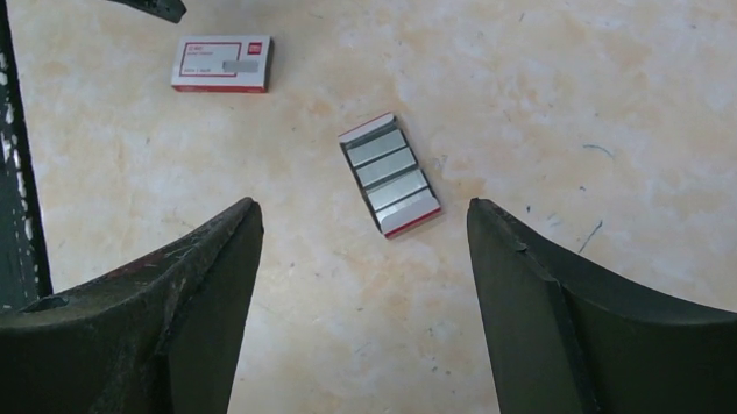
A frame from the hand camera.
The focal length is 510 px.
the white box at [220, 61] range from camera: 35.1 cm
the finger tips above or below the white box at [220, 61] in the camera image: below
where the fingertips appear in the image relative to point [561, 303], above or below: above
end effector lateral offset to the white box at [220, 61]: left by 10.7 cm
